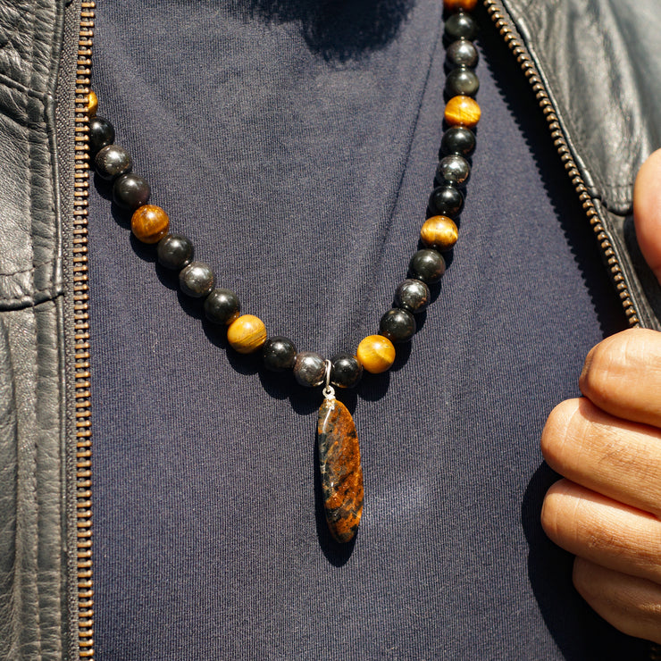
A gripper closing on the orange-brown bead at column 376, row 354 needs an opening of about 0.4 in.
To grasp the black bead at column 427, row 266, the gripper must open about 0.4 in.
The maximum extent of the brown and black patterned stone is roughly 1.4 in.
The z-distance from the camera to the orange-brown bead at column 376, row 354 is 9.4 in.
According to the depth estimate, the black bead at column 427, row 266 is 9.7 in from the camera.
